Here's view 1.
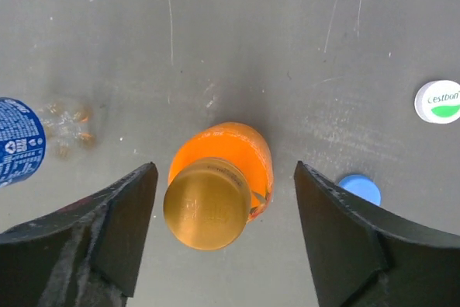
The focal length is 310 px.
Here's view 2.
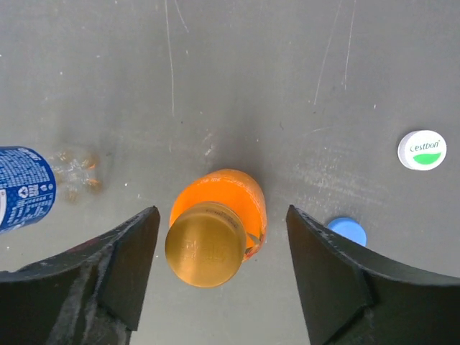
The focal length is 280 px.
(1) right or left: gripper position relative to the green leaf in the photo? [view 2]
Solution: Left
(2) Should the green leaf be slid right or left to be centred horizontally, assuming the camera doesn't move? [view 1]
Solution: Left
